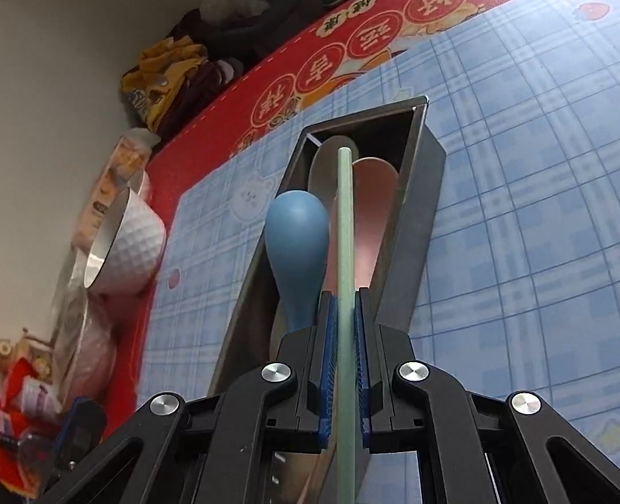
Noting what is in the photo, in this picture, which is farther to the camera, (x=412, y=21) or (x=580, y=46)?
(x=412, y=21)

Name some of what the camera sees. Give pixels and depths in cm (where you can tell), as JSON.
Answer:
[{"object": "pink spoon", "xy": [376, 205], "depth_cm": 17.6}, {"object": "blue spoon", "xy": [298, 240], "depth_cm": 19.0}, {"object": "tray", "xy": [416, 228], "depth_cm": 16.4}, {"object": "pale green chopstick", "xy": [344, 228]}]

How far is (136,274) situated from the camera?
402mm

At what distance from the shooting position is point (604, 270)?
4.31 inches

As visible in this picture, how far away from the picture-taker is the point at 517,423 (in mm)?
58

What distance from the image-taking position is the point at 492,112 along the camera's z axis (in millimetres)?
177

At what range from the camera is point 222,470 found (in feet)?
0.173

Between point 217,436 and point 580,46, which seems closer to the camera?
point 217,436

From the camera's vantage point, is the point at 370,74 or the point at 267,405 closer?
the point at 267,405

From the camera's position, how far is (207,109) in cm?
57.5

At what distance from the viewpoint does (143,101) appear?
2.674ft

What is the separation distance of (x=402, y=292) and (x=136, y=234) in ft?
1.133

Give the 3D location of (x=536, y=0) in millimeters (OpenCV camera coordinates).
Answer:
(168, -187, 176)

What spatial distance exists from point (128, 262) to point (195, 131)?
27.8cm

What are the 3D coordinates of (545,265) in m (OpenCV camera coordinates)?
(0.101, 0.008, 0.130)

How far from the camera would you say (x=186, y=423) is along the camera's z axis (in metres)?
0.070

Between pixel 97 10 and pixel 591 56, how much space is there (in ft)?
4.195

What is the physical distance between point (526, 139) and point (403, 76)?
5.01 inches
